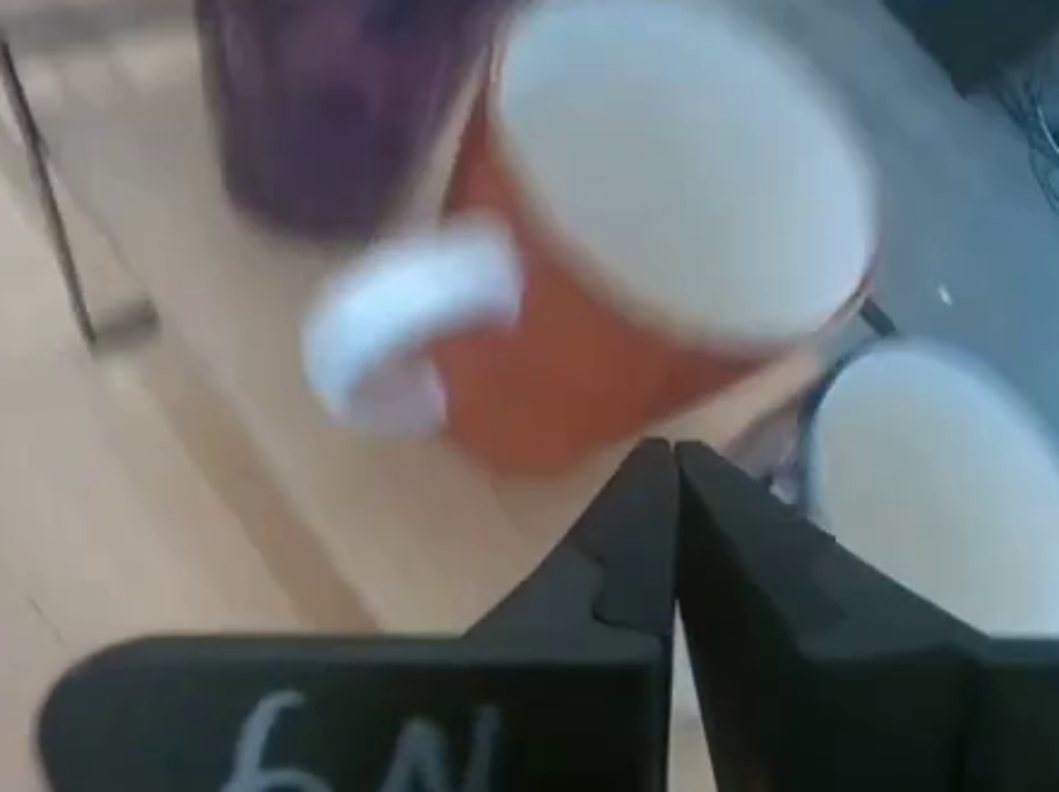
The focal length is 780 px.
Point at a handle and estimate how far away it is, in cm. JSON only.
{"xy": [438, 286], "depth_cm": 14.7}
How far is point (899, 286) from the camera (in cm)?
168.9
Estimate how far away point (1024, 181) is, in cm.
205.9
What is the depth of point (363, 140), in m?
0.207
